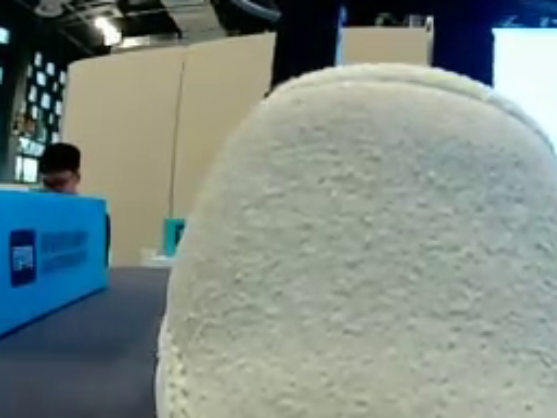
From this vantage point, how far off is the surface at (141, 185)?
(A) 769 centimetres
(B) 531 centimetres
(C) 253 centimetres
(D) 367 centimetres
(C) 253 centimetres
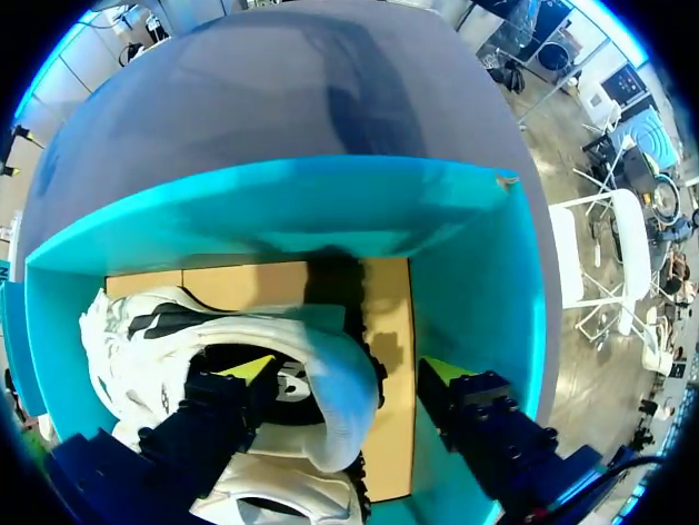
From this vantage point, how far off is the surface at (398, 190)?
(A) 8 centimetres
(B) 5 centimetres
(A) 8 centimetres
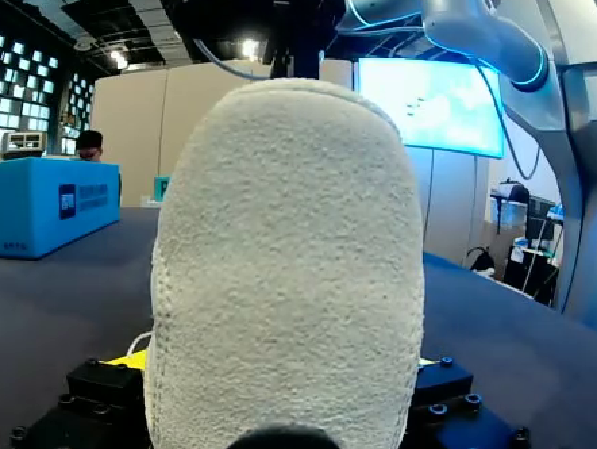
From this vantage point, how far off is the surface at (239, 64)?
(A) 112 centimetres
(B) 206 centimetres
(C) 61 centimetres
(B) 206 centimetres
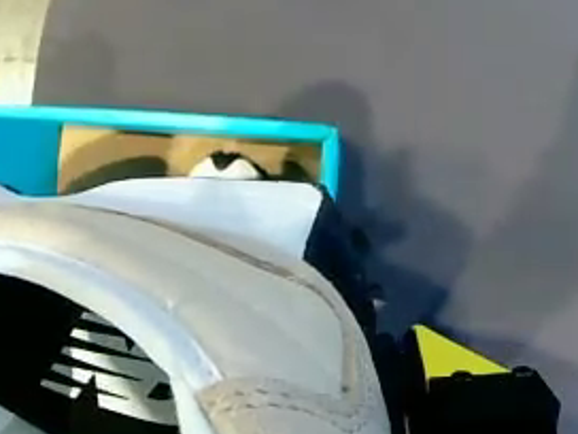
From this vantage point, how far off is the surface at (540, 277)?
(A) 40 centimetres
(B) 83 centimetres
(A) 40 centimetres
